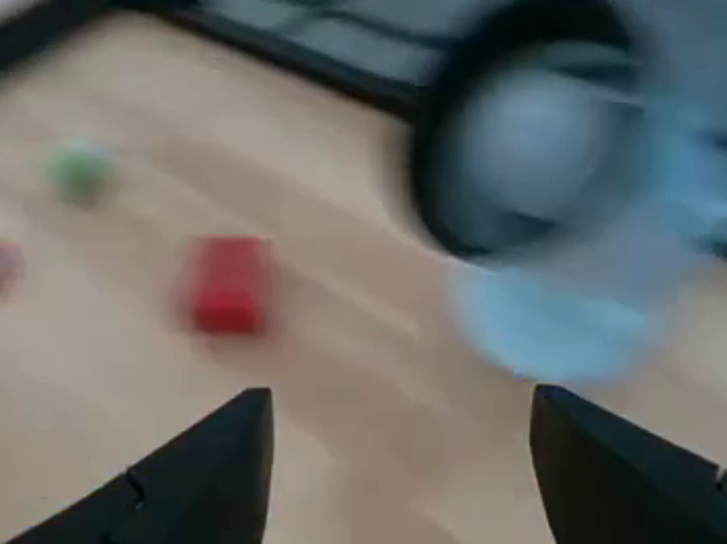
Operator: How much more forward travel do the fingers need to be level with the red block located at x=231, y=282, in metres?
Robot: Approx. 0.275 m.
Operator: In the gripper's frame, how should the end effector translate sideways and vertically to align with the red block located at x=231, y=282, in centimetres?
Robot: The gripper should go 7.9 cm left and 7.0 cm down.
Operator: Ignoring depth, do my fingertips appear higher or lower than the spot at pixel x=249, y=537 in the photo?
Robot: In the photo, the fingertips appear higher than the spot at pixel x=249, y=537.
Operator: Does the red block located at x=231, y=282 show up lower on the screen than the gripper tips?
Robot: No.
